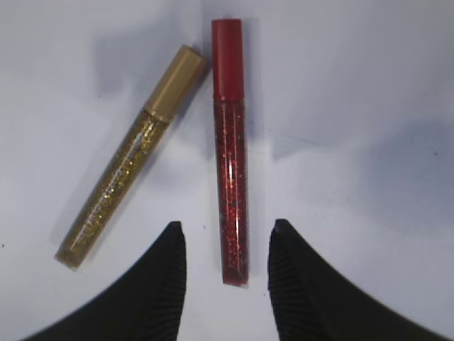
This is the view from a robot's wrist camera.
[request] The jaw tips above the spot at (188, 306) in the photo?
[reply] yes
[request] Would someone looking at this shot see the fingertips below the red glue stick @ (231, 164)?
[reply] yes
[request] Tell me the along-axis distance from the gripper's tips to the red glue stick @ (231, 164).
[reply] 0.044 m
